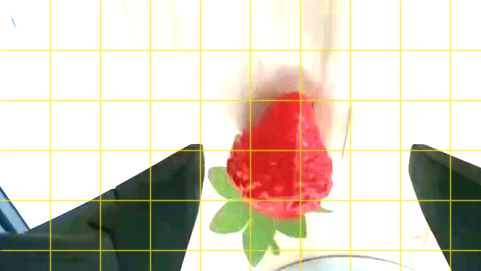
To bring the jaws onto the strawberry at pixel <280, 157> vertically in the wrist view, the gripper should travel 0.3 inches up.
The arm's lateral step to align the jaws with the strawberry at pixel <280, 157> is 0.5 inches to the left.
